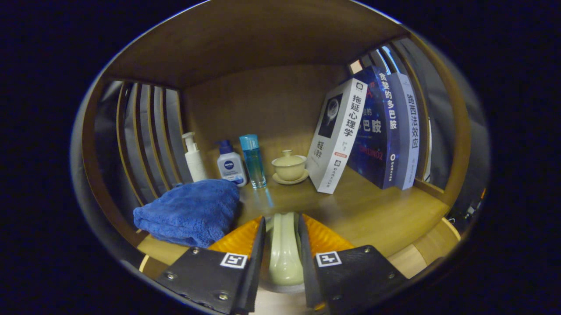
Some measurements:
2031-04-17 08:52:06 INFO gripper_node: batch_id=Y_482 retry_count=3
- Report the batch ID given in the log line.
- Y_482
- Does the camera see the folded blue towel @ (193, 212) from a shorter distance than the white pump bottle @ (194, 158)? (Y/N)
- Y.
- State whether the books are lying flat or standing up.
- The books are standing up, leaning somewhat to one side.
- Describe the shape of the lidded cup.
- It is a round bowl shape that narrows toward its base, with a domed lid.
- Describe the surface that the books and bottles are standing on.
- They are standing on a light brown wooden surface, like a shelf.
